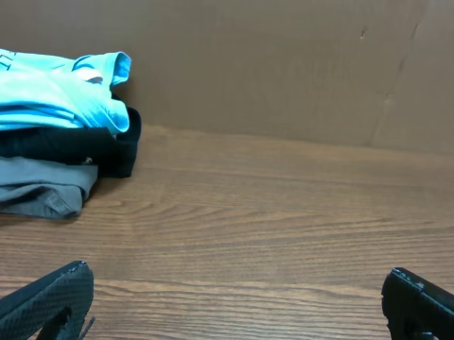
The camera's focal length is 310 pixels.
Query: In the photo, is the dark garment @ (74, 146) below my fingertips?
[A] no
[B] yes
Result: A
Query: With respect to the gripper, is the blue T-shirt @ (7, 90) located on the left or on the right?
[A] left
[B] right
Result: A
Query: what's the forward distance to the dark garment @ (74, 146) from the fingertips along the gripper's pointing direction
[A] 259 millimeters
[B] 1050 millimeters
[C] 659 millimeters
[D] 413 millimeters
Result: A
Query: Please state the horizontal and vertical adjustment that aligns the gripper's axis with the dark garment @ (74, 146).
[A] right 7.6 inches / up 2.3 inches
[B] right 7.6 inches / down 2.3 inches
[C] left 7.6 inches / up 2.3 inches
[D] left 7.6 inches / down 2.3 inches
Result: D
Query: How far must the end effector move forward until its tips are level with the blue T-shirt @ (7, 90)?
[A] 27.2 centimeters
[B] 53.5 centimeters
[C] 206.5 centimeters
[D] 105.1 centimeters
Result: A
